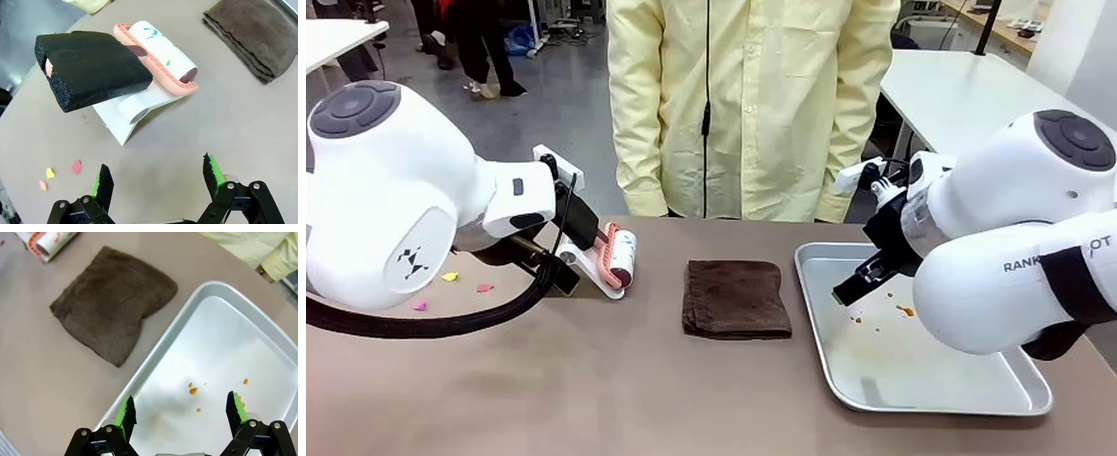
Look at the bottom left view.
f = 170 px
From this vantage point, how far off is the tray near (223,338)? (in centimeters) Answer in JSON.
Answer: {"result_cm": 25.1}
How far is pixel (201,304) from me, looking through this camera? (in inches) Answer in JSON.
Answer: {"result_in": 10.2}
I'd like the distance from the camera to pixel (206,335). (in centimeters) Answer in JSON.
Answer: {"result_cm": 25.2}
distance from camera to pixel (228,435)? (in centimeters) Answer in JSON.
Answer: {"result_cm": 22.4}
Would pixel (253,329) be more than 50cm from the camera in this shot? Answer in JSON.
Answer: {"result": false}
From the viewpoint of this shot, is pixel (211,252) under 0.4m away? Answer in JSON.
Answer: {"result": true}
